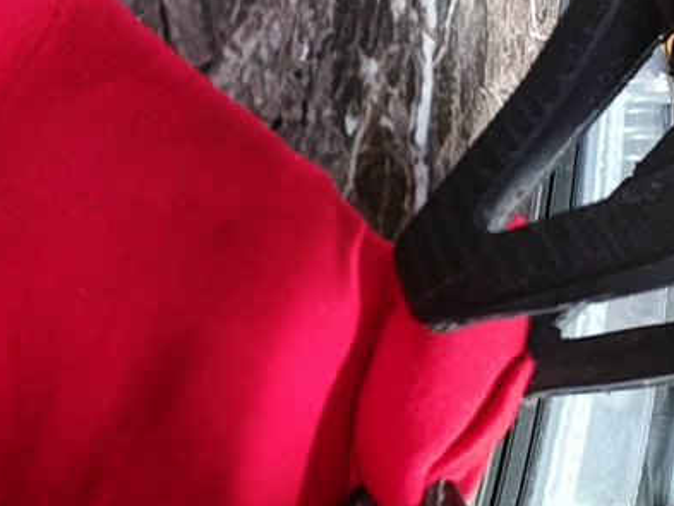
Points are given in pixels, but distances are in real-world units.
Quick check: how far is pixel [376, 357] from pixel [199, 403]? Tell me briefly.
It comes to 3 cm.
Guess how far pixel [319, 230] is from the lens. Tell me briefly.
Looks like 8 cm.
What is the depth value of pixel [278, 203]? Tell me briefly.
Depth: 8 cm.
What's farther from the viewpoint: pixel [376, 357] or pixel [199, 403]? Tell me briefly.
Pixel [376, 357] is further.
How far away does pixel [247, 160] sit from the point where this was shot? Tell me briefly.
Estimated at 7 cm.
What's the range from the camera to pixel [607, 283]? Tell me briefly.
7 cm, roughly.
